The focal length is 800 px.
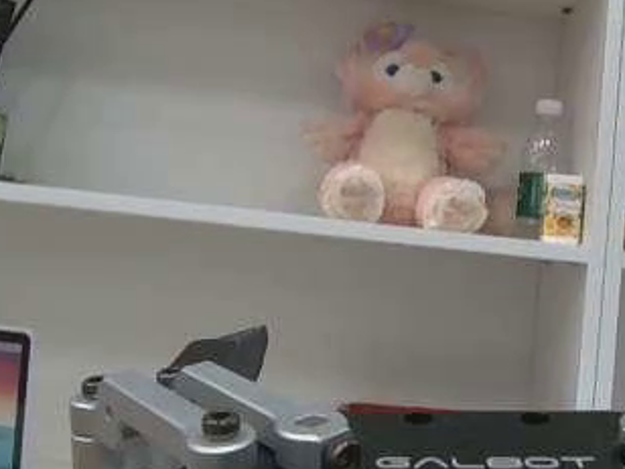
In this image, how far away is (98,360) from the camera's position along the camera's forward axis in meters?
1.104

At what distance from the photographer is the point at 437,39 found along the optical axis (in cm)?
109.0

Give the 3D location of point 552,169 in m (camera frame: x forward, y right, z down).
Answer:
(0.934, 0.291, -0.078)

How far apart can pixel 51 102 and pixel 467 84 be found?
0.565 metres

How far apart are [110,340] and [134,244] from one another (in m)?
0.128

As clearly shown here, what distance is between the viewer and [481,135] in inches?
38.22

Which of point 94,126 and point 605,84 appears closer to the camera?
point 605,84

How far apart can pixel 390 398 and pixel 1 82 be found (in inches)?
26.79

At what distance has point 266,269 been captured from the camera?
3.597 feet

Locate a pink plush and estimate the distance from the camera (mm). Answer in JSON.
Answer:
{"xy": [398, 130], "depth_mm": 960}

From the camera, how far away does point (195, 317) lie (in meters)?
1.101

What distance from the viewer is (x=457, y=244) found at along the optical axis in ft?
2.775

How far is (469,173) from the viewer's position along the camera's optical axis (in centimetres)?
97.7

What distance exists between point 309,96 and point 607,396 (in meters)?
0.552

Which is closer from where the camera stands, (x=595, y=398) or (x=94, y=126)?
(x=595, y=398)

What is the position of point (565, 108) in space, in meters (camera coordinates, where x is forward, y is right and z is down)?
(1.001, 0.330, -0.164)

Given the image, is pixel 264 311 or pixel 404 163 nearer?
pixel 404 163

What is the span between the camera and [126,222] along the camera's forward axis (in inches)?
43.59
